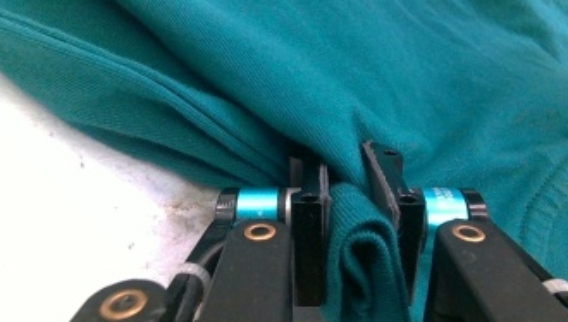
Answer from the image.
Say whether the spot at (42, 164) sits closer to the lens than the folded teal shirt at (460, 78) does.
A: No
B: Yes
=> B: Yes
Of the spot at (174, 238) and the spot at (474, 166), which is a longer way from the camera?
A: the spot at (174, 238)
B: the spot at (474, 166)
=> B: the spot at (474, 166)
what is distance of the spot at (567, 73) to the camera
A: 17.3 cm
B: 11.7 cm
=> A: 17.3 cm
Give the depth of the spot at (305, 279) relative to the camera.
A: 8.3 cm
B: 1.7 cm
C: 3.8 cm
D: 18.0 cm
=> A: 8.3 cm
Distance between the spot at (174, 238) and the spot at (42, 164) please
A: 6.3 cm
B: 4.5 cm
=> B: 4.5 cm
Say the depth of the spot at (222, 181).
A: 5.0 cm
B: 19.1 cm
C: 9.7 cm
D: 2.5 cm
=> C: 9.7 cm
What's the range from the camera to the spot at (481, 164)?
A: 12.9 cm
B: 7.3 cm
C: 22.7 cm
=> A: 12.9 cm
